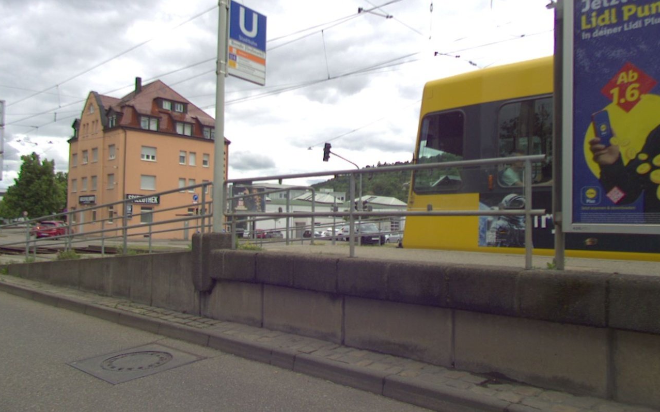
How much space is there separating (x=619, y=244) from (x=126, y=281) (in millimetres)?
6751

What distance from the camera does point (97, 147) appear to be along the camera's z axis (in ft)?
192

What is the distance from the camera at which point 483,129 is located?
22.8ft

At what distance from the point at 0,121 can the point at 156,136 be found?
147ft

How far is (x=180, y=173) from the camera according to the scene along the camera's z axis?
197 feet

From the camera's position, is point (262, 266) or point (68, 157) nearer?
point (262, 266)

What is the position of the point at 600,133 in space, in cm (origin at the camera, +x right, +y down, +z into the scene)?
(200, -52, 386)

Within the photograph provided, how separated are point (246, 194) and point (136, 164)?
13711 mm

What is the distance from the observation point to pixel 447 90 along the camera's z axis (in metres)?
7.38

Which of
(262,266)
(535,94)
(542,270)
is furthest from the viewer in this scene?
(535,94)

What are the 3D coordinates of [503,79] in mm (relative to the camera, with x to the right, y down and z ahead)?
(2272, -1607, 6822)

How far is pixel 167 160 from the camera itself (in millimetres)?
58950

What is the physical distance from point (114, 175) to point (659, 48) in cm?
5799

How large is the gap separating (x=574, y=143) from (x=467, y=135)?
3266mm

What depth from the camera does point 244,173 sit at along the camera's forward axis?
20.9ft

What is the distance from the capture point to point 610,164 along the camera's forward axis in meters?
3.83

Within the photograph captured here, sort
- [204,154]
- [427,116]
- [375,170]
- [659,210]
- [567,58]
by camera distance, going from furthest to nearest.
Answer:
[204,154] > [427,116] > [375,170] > [567,58] > [659,210]

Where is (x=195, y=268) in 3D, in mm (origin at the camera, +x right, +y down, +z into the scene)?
(-1724, 772, 6559)

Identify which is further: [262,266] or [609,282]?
[262,266]

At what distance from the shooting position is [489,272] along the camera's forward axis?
409 cm

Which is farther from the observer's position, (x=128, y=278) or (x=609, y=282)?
(x=128, y=278)

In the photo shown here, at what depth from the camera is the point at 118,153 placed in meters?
55.2

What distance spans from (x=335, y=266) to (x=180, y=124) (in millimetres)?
58914
